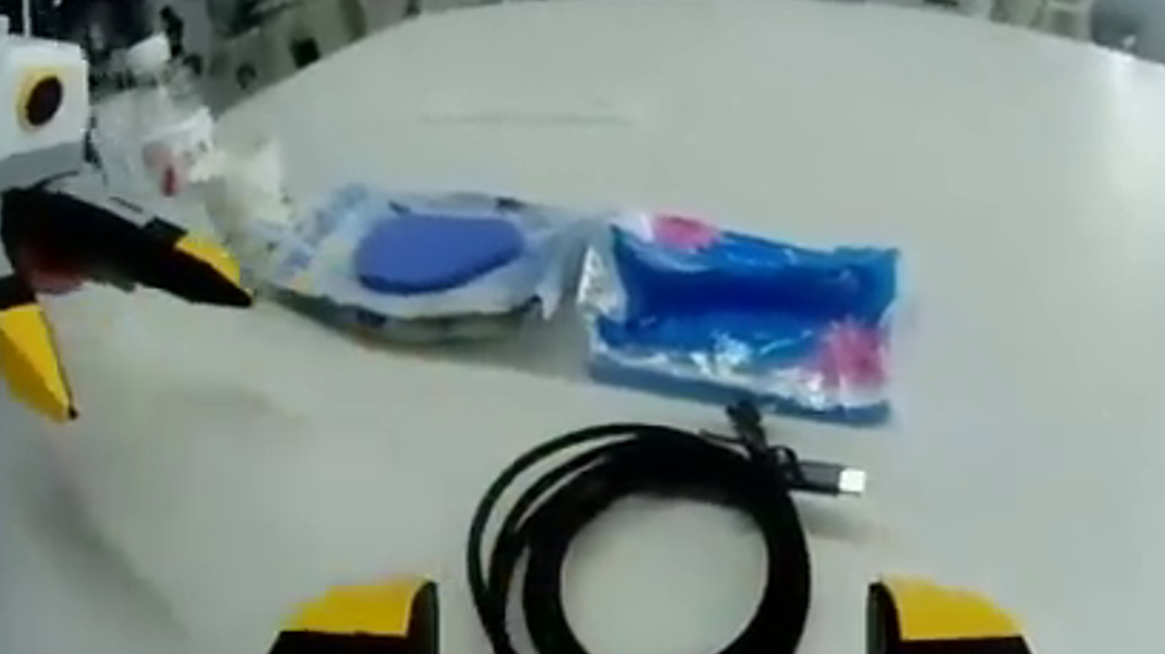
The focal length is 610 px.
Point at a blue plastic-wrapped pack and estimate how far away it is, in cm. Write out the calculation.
Location: (709, 312)
Opposite edges: (582, 291), (890, 338)
Span in pixels = √((890 − 582)² + (338 − 291)²) = 312 px
Actual span ≈ 13.3 cm
Distance = focal length × actual span ÷ span in pixels = 610 × 13.3 ÷ 312 = 26.0 cm
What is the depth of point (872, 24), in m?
0.72
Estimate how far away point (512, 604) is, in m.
0.18
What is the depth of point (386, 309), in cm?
27.8
